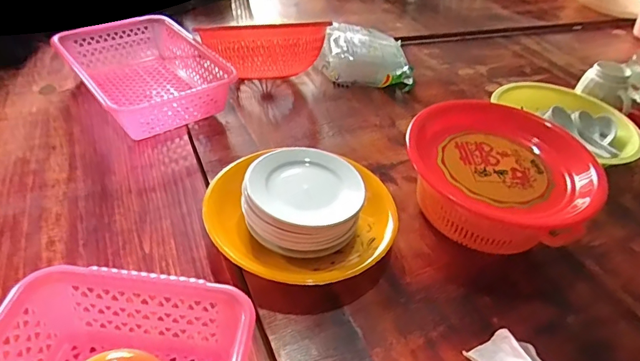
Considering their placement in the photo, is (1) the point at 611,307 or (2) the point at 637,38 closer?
(1) the point at 611,307

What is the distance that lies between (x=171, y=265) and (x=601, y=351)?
501mm

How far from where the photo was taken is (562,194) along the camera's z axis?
576mm

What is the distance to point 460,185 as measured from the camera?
0.577 metres

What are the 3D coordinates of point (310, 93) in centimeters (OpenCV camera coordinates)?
(-2.0, -18.2, 91.4)

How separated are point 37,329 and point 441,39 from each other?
1044mm

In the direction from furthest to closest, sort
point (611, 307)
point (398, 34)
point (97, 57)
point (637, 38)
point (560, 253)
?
point (637, 38)
point (398, 34)
point (97, 57)
point (560, 253)
point (611, 307)

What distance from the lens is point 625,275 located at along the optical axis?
579 mm

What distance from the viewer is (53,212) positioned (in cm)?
56.6

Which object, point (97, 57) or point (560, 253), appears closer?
point (560, 253)

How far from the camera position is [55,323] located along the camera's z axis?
0.424m

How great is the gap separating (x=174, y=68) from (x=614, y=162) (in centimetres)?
79.3

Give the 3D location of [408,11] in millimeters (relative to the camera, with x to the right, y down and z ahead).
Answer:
(312, -593, 1538)

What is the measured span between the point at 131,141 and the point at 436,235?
1.590 feet

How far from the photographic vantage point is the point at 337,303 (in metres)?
0.500

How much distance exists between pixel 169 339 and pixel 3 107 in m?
0.551

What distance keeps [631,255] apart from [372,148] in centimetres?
39.9

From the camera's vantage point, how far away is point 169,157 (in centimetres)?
66.8

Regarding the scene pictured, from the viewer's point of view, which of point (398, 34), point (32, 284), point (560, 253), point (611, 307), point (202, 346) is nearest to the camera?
point (32, 284)

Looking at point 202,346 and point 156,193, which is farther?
point 156,193

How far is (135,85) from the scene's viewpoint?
80.9 cm

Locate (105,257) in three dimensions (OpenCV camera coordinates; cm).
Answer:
(-25.5, 9.1, 52.0)

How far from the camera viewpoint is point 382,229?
562 millimetres
